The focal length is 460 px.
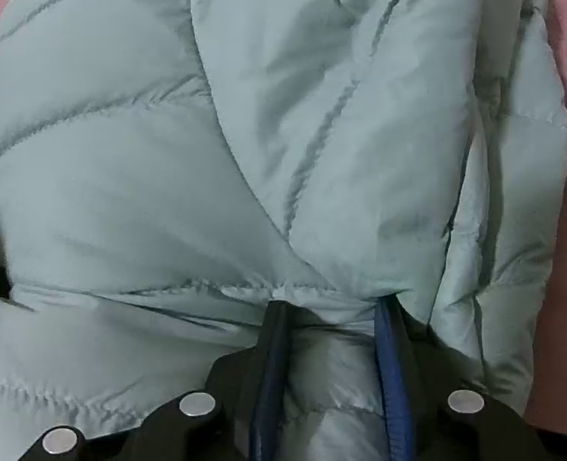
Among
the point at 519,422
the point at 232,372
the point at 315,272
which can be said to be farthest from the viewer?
the point at 315,272

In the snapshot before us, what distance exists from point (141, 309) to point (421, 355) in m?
0.072

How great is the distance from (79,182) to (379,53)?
89mm

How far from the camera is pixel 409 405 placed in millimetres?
77

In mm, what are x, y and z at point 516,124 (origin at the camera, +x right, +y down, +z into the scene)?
(66, -30, 119)

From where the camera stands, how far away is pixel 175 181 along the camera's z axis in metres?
0.119

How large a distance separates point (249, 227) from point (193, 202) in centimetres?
1.6

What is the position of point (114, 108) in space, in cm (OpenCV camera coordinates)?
(-4.9, -3.4, 12.4)

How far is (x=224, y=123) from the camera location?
0.385ft

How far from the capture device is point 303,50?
0.109m

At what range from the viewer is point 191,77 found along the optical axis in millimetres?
120

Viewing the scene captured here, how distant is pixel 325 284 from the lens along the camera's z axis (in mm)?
116

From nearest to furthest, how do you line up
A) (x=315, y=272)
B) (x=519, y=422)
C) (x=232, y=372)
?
1. (x=519, y=422)
2. (x=232, y=372)
3. (x=315, y=272)

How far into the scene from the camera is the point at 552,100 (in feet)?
0.402

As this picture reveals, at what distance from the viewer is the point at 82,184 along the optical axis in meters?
0.124

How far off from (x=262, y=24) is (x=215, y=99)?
0.075ft

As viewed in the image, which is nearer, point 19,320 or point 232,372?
point 232,372

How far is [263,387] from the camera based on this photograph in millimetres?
85

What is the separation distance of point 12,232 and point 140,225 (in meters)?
0.056

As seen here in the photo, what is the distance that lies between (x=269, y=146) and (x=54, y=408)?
0.086m

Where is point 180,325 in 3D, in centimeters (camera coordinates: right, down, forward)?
(-2.7, 2.5, 11.8)

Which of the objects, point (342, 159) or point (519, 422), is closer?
point (519, 422)
